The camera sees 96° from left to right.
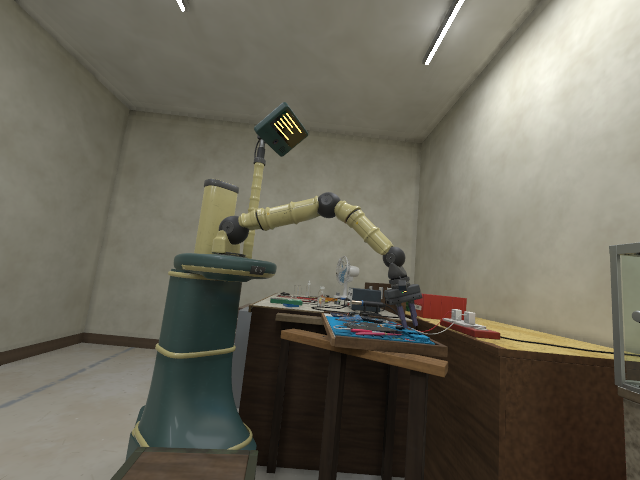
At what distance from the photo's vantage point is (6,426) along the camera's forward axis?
4.728ft

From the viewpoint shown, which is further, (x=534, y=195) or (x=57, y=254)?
(x=57, y=254)

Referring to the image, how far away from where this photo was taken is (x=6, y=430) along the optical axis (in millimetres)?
1410

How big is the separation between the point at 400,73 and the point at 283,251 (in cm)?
200.6

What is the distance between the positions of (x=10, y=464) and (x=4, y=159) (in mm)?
2003

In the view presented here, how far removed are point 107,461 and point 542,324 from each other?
83.14 inches

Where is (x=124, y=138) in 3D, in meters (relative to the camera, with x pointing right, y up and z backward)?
(-2.228, 1.157, -3.284)

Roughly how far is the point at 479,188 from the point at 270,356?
1.829 metres

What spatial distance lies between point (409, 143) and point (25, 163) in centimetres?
358.3

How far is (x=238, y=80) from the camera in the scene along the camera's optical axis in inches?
103.59

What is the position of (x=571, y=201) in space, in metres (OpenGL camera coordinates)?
(1.163, 0.178, -1.333)

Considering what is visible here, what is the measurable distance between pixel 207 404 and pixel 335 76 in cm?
249.6

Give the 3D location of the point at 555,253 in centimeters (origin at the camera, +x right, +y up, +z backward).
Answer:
(113.6, -6.5, -139.0)

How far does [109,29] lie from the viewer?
7.203 feet

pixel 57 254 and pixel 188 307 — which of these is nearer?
pixel 188 307

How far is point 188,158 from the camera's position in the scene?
10.773 feet

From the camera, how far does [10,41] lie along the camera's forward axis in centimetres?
202.8

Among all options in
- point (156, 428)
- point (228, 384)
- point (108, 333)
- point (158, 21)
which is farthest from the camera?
point (108, 333)

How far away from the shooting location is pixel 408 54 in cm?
214.7

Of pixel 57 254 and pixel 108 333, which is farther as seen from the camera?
pixel 108 333

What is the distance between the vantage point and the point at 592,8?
52.31 inches

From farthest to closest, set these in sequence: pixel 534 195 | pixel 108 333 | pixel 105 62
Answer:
pixel 108 333 > pixel 105 62 > pixel 534 195

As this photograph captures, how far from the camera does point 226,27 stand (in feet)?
6.794
